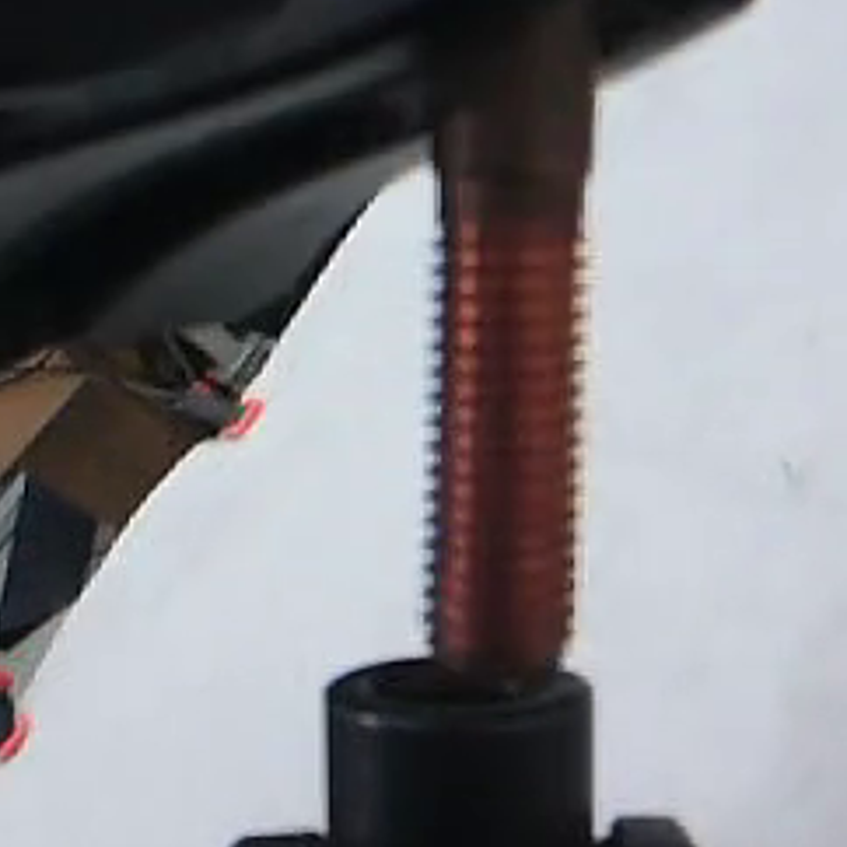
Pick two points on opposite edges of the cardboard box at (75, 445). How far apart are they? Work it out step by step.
Real size ≈ 16.8 cm
Edges: (56, 492), (102, 379)
Size in pixels = √((102 − 56)² + (492 − 379)²) = 122 px
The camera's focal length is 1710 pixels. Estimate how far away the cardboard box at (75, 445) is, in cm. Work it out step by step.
Depth = focal length × real size / size in pixels = 1710 × 16.8 / 122 = 235.5 cm
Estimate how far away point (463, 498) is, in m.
0.107
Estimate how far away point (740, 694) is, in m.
0.402
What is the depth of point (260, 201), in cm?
11.8
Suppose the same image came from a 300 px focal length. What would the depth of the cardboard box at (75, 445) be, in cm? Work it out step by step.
Depth = focal length × real size / size in pixels = 300 × 16.8 / 122 = 41.3 cm
